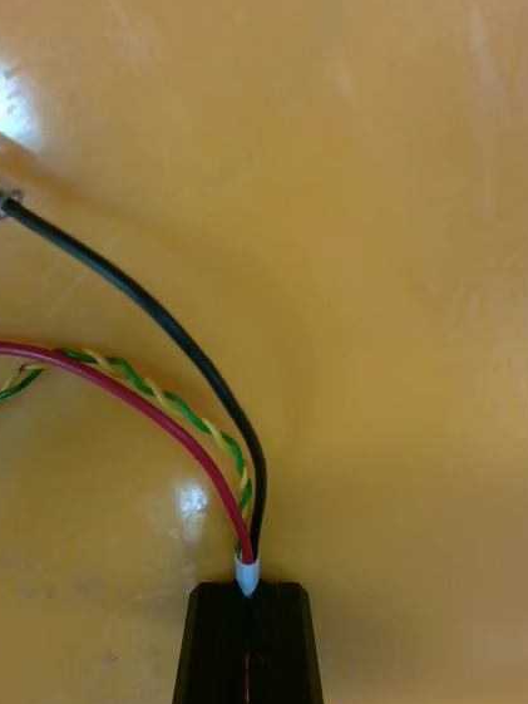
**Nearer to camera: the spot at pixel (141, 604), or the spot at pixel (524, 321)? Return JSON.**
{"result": "spot at pixel (524, 321)"}

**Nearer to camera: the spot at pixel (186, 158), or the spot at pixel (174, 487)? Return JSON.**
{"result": "spot at pixel (186, 158)"}

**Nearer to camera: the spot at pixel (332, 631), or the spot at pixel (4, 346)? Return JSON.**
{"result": "spot at pixel (4, 346)"}

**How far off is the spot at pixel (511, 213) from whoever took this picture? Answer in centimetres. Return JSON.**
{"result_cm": 6.7}

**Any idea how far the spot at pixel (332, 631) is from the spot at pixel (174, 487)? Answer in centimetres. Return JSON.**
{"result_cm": 4.9}

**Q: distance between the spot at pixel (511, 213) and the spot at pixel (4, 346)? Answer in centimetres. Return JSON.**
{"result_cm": 7.6}

